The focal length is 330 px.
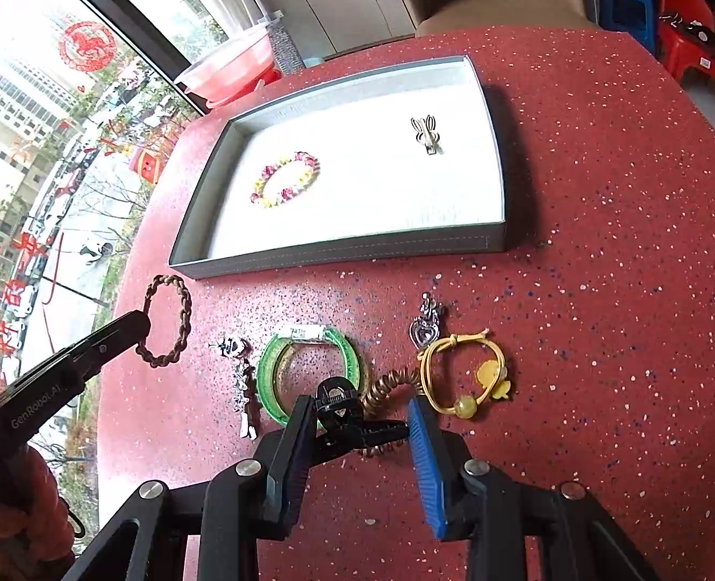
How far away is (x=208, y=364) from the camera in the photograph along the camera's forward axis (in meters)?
0.265

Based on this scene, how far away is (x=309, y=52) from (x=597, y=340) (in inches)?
70.56

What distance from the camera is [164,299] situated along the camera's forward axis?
1.067 ft

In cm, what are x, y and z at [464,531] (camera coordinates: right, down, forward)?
(2.4, 5.4, 5.7)

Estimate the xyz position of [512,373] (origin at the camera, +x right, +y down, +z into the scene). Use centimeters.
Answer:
(9.2, 4.8, 17.7)

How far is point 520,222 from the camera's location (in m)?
0.211

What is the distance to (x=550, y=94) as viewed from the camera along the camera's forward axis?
0.246m

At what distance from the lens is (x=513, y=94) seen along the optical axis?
0.261 metres

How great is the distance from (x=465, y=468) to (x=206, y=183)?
0.369m

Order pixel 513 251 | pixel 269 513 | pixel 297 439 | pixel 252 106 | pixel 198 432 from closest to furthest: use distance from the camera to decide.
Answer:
pixel 269 513 → pixel 297 439 → pixel 513 251 → pixel 198 432 → pixel 252 106

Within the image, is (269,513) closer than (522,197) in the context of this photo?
Yes

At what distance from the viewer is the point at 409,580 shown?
14.5 centimetres

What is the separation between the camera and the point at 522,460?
0.155m

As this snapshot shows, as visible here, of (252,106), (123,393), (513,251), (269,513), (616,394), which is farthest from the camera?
(252,106)

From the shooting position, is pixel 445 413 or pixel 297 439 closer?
pixel 297 439

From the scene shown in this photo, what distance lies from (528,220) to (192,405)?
0.312 m

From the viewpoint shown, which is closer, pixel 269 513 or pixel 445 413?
pixel 269 513

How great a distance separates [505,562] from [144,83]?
232.7 cm

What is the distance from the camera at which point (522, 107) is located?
0.250m

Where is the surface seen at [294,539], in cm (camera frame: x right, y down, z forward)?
(-4.5, 17.3, 18.0)

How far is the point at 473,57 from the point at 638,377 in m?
0.368

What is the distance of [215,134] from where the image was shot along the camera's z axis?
1.438 feet
